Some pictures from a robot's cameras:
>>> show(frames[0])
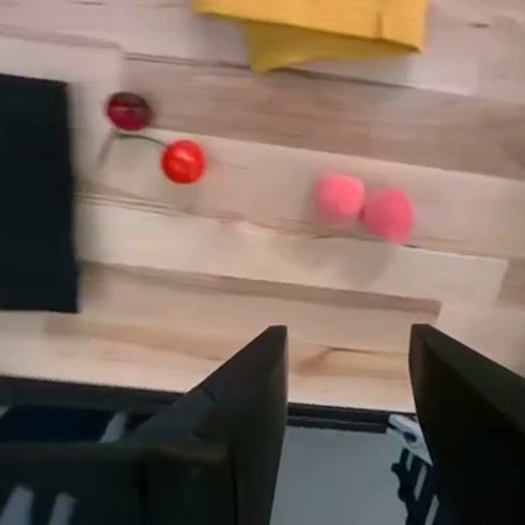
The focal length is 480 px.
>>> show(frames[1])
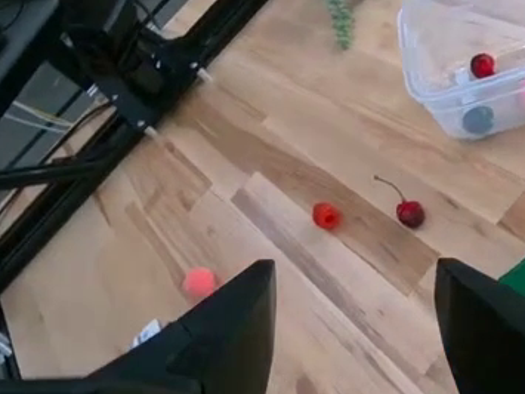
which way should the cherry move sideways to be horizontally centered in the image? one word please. Left.
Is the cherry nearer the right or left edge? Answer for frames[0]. Left.
